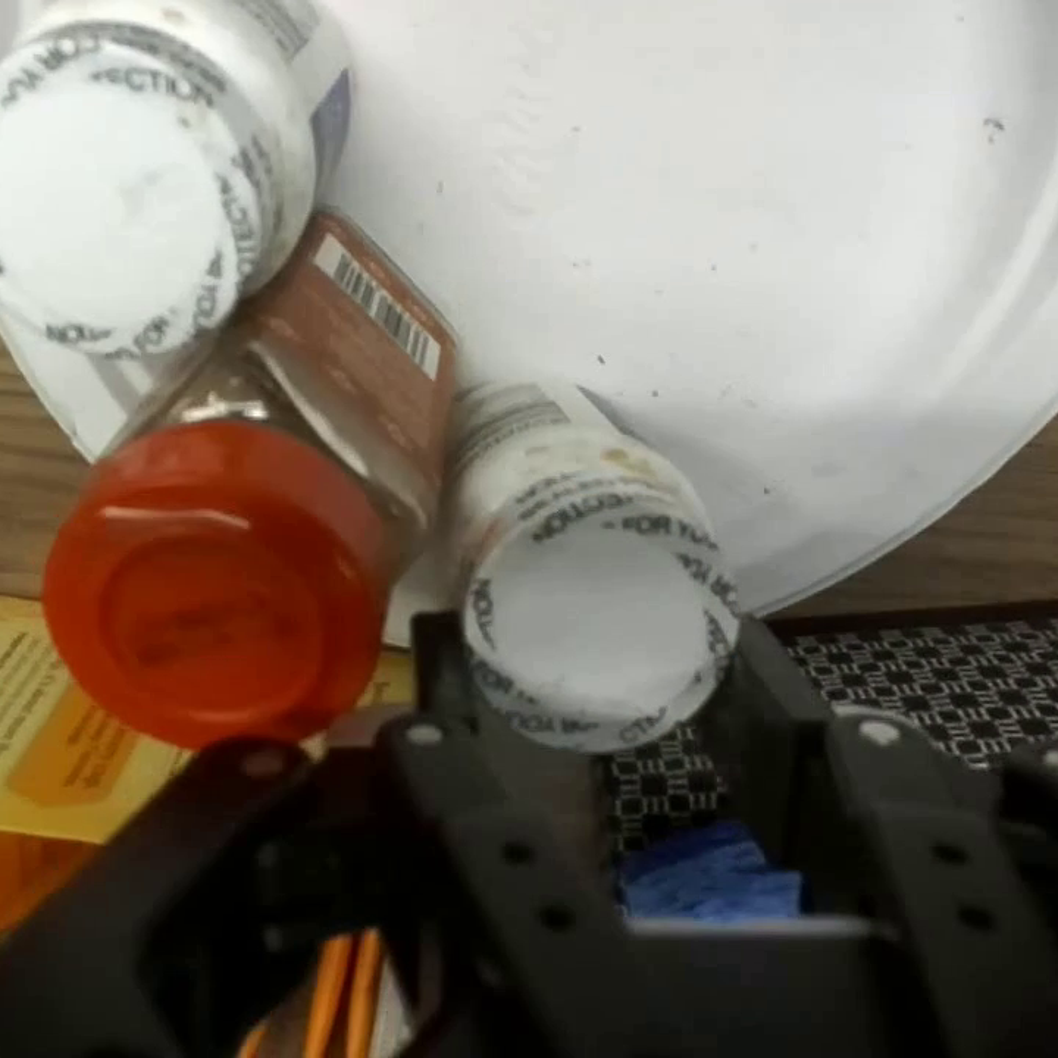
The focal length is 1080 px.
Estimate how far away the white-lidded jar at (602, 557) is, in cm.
14.0
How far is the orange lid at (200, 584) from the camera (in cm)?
12.7
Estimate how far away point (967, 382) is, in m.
0.218
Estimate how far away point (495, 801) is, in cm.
10.7
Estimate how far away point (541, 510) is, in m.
0.142
